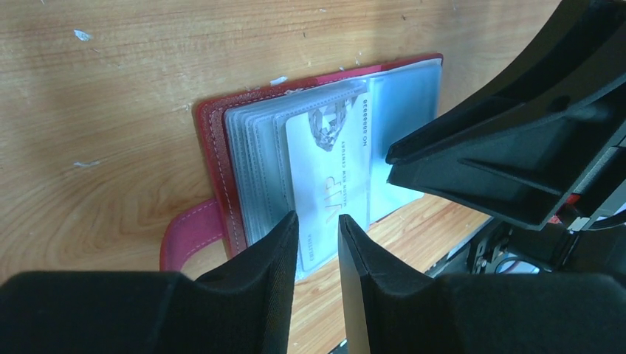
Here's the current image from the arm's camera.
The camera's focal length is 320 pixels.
Question: Say how far point <554, 254> is from the whitish card near <328, 170>. (in centimetres)
Answer: 36.2cm

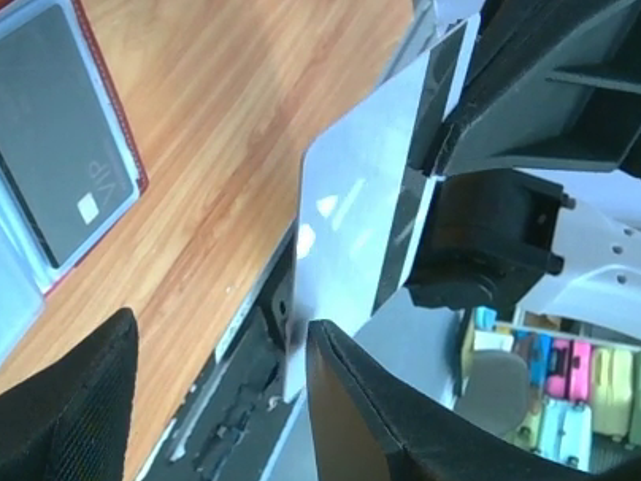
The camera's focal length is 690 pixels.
Question: Say how far the thin whitish credit card near <351, 221> is from point <253, 237>. (in centimetres)
Answer: 27.5cm

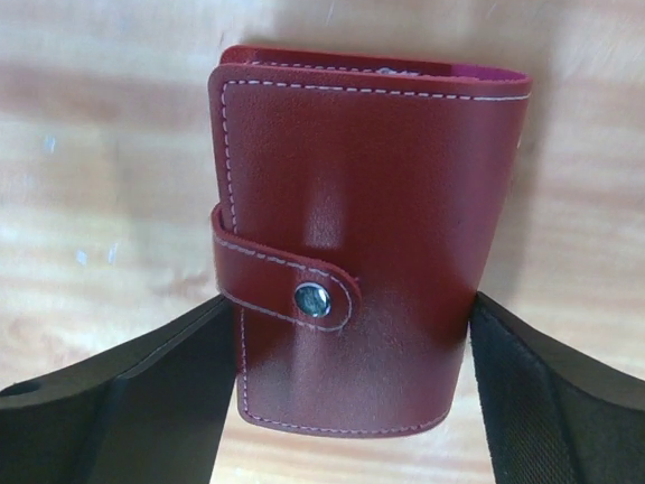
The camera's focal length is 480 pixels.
Question: Say how far point <604, 275> is from the dark red card holder near <361, 231>. (in centimetres)
Answer: 8.7cm

